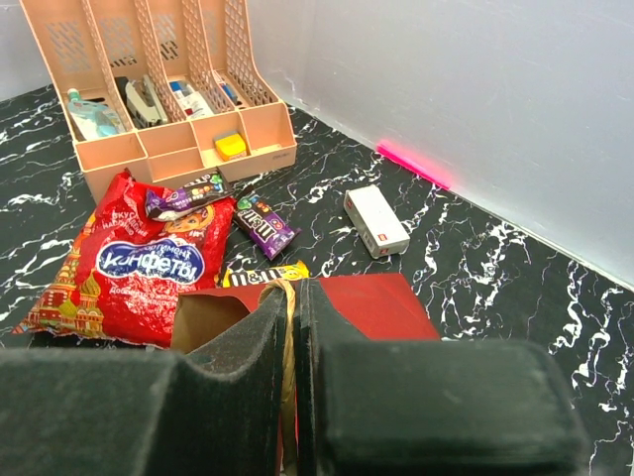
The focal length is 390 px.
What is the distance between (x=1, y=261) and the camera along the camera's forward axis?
1.634 ft

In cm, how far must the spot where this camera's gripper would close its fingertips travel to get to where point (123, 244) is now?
38.7

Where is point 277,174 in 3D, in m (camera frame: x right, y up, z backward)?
(-0.069, 0.117, -0.673)

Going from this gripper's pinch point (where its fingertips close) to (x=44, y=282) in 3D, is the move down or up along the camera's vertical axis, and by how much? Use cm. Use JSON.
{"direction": "down", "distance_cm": 3.4}

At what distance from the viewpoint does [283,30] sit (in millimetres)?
753

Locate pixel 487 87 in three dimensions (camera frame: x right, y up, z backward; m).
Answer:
(0.264, 0.238, -0.599)

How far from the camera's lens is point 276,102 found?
65.3 cm

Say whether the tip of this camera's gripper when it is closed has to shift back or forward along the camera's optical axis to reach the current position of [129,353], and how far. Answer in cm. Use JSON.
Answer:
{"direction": "back", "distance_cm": 11.5}

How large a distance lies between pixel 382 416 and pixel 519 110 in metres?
0.670

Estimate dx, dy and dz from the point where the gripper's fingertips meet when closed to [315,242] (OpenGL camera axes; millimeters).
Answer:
(5, 16, -440)

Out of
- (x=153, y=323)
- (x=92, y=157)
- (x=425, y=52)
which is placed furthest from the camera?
(x=425, y=52)

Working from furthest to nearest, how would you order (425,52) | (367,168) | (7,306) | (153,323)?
(367,168) > (425,52) > (7,306) > (153,323)

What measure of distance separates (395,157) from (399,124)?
0.060m

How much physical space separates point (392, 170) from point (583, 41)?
329 millimetres

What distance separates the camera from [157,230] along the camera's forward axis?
0.499 m

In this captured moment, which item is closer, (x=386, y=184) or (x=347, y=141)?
(x=386, y=184)

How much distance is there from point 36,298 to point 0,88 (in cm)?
47.7

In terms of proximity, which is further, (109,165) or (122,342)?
(109,165)

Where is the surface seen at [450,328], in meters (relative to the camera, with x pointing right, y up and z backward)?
(0.180, -0.118, -0.527)

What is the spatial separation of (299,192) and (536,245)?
406 mm

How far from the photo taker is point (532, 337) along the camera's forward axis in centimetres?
53.4

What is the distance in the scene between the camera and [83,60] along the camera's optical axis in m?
0.686

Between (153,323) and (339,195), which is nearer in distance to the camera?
(153,323)

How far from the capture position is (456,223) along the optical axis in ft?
2.150

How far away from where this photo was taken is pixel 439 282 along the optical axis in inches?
22.56

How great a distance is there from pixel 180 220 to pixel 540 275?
544 millimetres

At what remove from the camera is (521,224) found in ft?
2.203
